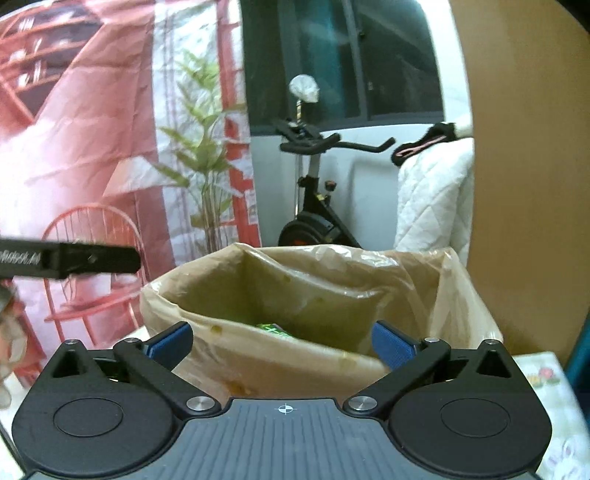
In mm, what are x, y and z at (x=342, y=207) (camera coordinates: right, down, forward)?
(316, -268, 1463)

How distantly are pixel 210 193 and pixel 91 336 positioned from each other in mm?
722

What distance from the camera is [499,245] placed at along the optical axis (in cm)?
40.7

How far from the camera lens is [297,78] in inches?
56.64

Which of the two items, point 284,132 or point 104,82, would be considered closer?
point 104,82

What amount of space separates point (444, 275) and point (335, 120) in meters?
1.471

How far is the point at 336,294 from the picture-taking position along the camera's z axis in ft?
1.129

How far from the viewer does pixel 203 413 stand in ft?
0.176

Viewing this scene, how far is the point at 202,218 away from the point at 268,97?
102.9 cm

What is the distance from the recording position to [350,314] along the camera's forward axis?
1.125 ft

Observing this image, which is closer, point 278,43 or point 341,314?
point 341,314

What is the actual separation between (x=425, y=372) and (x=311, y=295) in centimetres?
29.7

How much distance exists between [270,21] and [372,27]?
75.5 cm

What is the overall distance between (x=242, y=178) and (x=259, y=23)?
4.139ft

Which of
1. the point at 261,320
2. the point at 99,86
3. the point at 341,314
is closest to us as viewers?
the point at 341,314

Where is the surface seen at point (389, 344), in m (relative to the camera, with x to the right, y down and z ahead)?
(0.043, 0.036, 0.103)

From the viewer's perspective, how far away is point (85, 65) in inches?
22.88

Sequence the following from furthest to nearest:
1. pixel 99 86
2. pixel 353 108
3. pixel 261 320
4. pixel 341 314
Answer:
pixel 353 108
pixel 99 86
pixel 261 320
pixel 341 314

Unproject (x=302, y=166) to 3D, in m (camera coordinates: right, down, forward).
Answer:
(0.111, -0.545, 1.600)

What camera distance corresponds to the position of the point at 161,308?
201 millimetres

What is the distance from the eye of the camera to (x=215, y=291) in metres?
0.342

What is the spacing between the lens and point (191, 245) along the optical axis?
1.019m

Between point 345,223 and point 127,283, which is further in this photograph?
point 345,223
